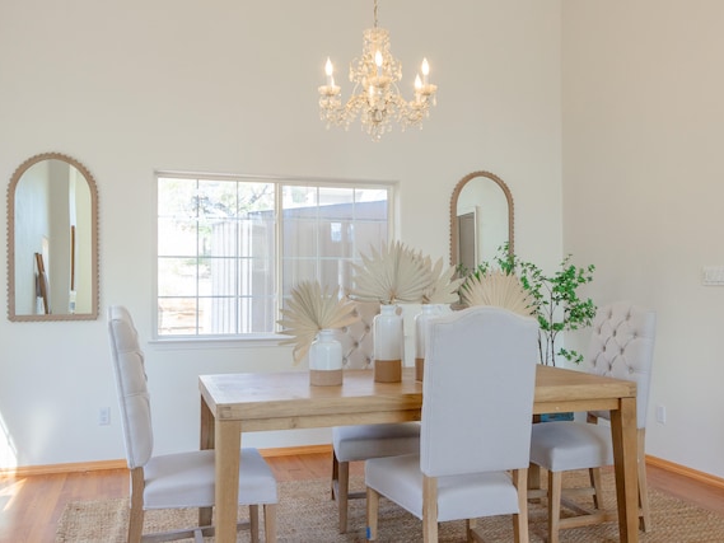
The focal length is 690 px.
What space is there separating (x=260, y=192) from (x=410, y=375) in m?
2.16

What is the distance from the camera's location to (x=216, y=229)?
4659 mm

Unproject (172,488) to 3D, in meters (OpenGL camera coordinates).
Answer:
(-0.67, -0.76, -2.41)

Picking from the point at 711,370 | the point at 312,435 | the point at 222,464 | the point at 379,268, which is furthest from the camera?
the point at 312,435

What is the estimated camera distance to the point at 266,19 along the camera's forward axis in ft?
15.3

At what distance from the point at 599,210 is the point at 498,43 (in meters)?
1.48

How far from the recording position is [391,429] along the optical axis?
3.27m

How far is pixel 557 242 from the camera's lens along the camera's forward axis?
5.35 metres

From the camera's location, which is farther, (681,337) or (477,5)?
(477,5)

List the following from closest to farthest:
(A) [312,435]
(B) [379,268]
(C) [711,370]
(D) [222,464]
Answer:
1. (D) [222,464]
2. (B) [379,268]
3. (C) [711,370]
4. (A) [312,435]

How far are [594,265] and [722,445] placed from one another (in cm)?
156

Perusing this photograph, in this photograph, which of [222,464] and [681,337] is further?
[681,337]

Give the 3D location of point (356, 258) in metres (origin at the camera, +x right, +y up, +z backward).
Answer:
(-0.04, 0.09, -4.93)

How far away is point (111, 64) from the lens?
4342 mm

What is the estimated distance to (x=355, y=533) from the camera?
10.3 ft

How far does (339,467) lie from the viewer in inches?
130

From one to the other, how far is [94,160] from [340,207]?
1656mm

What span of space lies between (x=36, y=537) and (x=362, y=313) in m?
1.86

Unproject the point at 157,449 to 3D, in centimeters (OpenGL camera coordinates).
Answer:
(-132, -115, -443)

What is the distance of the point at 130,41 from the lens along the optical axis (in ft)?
14.4

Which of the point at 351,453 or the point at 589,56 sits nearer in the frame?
the point at 351,453

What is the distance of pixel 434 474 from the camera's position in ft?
7.59

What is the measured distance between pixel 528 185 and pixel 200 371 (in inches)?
110
